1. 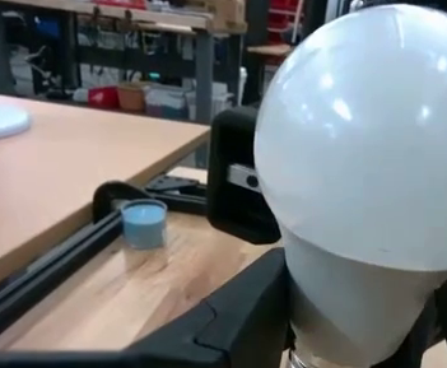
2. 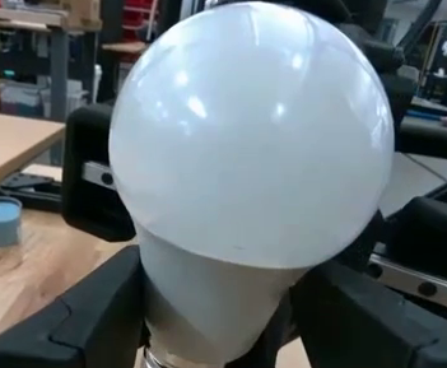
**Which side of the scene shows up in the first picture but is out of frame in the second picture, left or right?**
Left.

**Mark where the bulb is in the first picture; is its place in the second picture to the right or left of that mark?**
Left.

